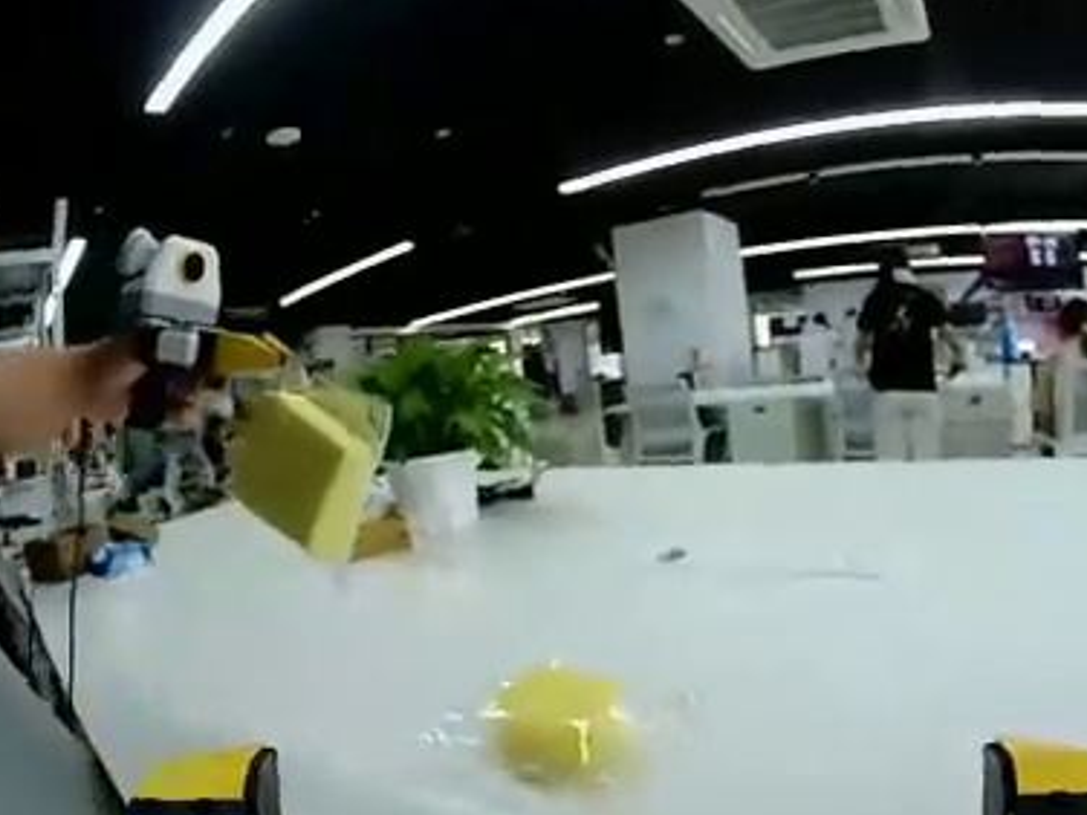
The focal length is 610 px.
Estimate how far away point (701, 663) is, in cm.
44.5
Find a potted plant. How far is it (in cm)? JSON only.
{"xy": [461, 403], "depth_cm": 91.9}
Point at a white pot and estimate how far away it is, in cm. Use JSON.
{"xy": [435, 489], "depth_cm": 92.5}
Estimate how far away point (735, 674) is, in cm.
42.1
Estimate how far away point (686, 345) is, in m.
5.699
